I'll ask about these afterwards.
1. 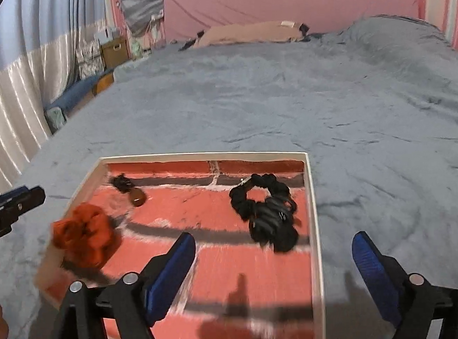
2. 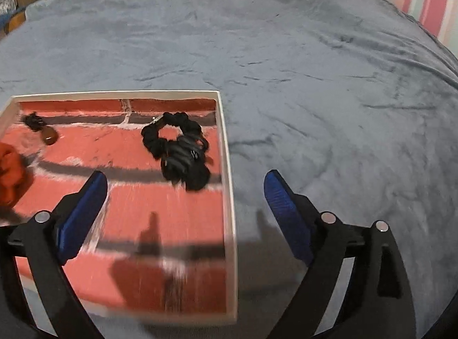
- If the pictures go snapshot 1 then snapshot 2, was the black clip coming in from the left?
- no
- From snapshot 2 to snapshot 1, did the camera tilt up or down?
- up
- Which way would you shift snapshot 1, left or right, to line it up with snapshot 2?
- left
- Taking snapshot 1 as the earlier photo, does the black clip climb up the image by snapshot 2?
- yes
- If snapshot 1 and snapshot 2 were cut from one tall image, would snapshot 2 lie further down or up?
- down
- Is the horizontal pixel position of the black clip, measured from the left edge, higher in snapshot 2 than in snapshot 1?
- no
